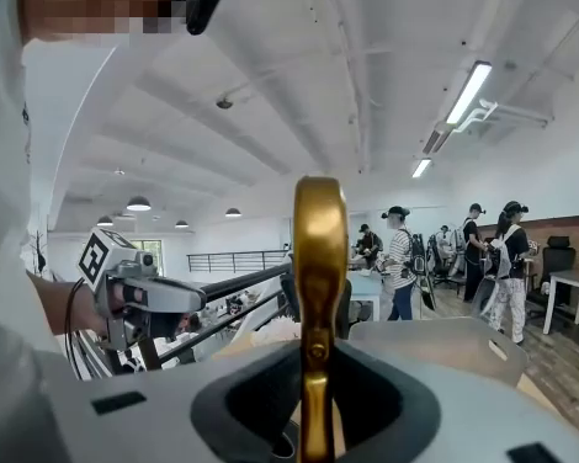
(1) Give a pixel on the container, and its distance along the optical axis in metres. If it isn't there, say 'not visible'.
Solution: (x=444, y=339), 0.355 meters
